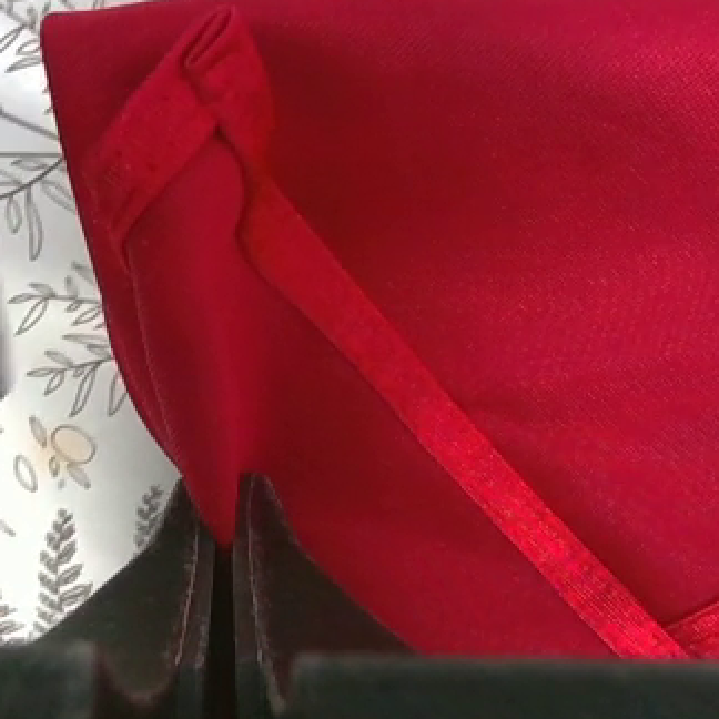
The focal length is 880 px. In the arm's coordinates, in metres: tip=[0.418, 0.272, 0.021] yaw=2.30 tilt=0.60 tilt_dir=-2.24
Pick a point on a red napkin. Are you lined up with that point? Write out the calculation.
Red napkin: pixel (553, 280)
Spot straight below the gripper: (230, 488)
Offset right in the picture: about 0.052 m
Offset up in the picture: about 0.038 m
Picture right, in the arm's axes = (cos(yaw), sin(yaw)) = (cos(2.30), sin(2.30)) = (-0.666, 0.746)
Picture up, in the arm's axes = (-sin(yaw), cos(yaw)) = (-0.746, -0.666)
Move = offset right * picture right + offset up * picture up = 0.052 * (-0.666, 0.746) + 0.038 * (-0.746, -0.666) = (-0.063, 0.013) m
Goal = tip + move = (0.418, 0.272) + (-0.063, 0.013) = (0.355, 0.285) m
Length of the move = sqrt((-0.063)^2 + 0.013^2) = 0.064 m
Lined up (within 0.02 m)? 0.064 >= 0.02, so no
